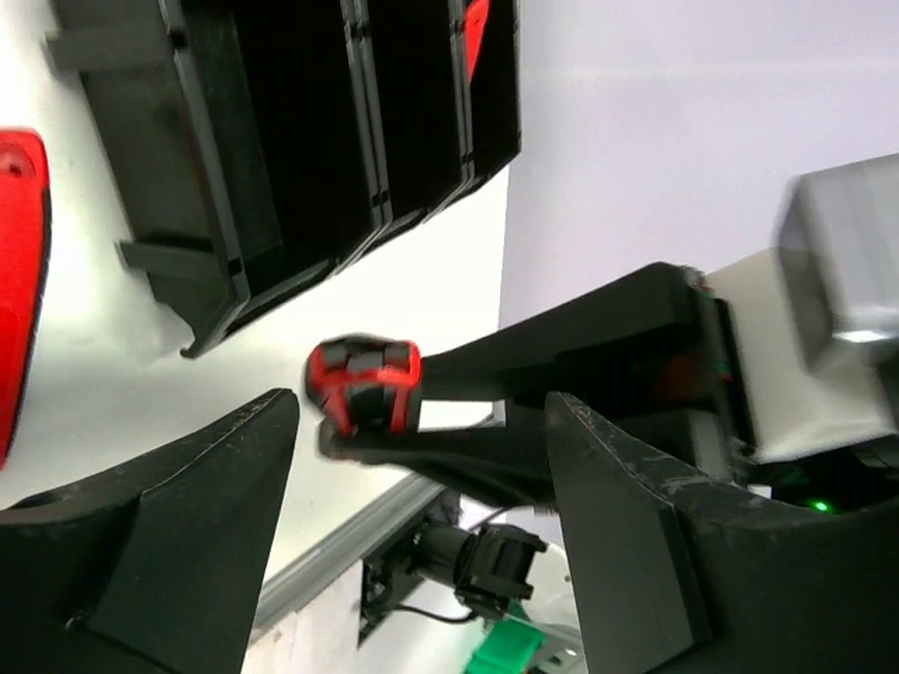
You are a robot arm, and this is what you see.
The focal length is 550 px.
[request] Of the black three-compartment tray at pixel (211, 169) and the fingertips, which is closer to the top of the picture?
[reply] the black three-compartment tray at pixel (211, 169)
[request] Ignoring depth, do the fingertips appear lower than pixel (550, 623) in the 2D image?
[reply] no
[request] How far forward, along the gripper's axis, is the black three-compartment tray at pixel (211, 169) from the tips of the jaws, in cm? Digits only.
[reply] 11.4
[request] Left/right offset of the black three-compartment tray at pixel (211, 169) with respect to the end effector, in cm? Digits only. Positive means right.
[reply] -8.8
